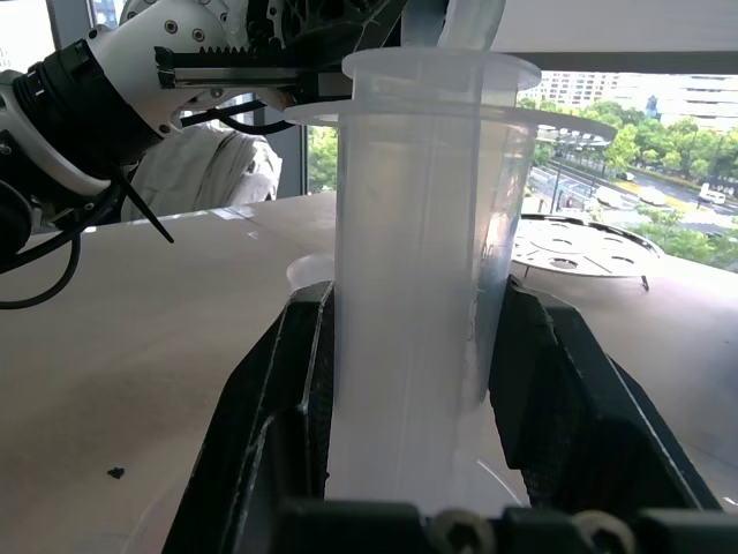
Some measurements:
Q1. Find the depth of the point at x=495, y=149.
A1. 7.6 centimeters

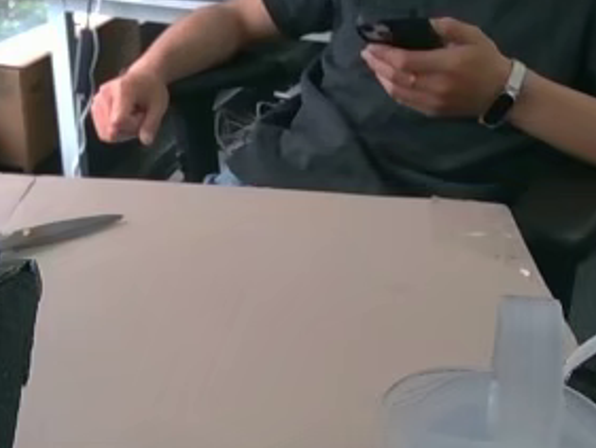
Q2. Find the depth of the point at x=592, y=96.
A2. 97.8 centimeters

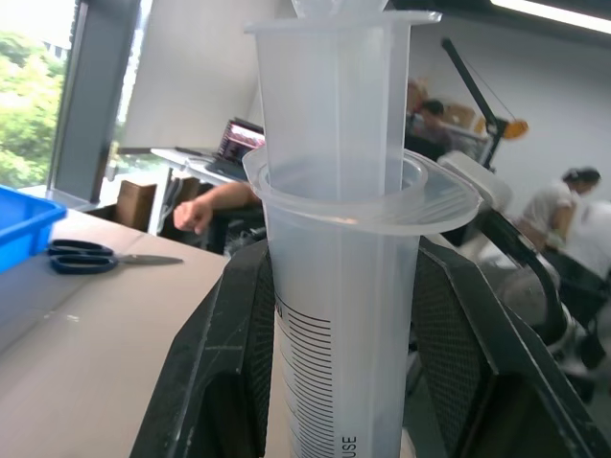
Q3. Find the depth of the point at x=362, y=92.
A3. 7.3 centimeters

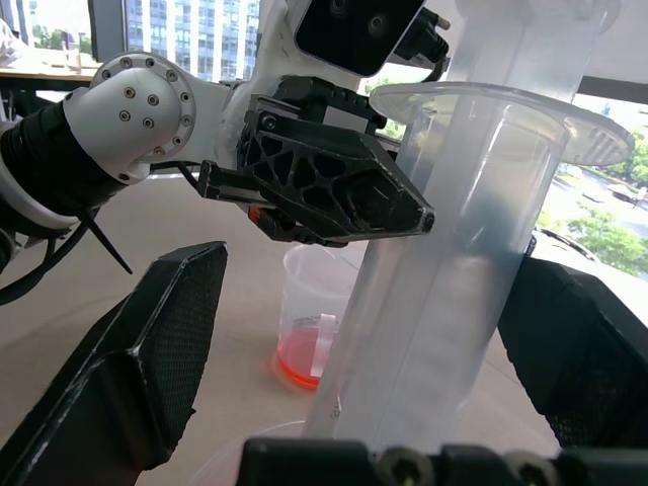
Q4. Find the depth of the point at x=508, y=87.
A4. 7.9 centimeters

